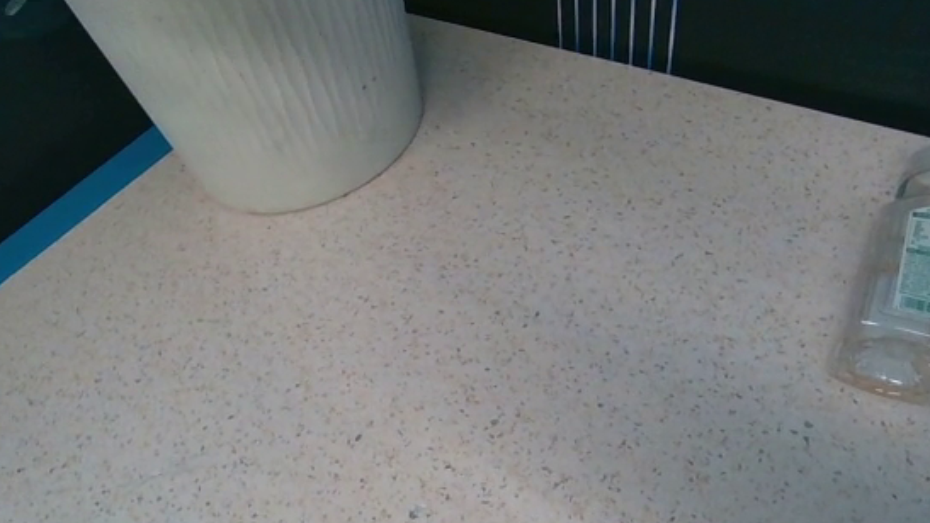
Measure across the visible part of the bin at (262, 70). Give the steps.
Actual span: about 21.9 cm
Opposite edges: (130, 90), (411, 35)
Span in pixels = sqrt((411 - 130)^2 + (90 - 35)^2) = 286 px
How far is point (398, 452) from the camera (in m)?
0.403
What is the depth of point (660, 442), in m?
0.370
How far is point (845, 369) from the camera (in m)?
0.369
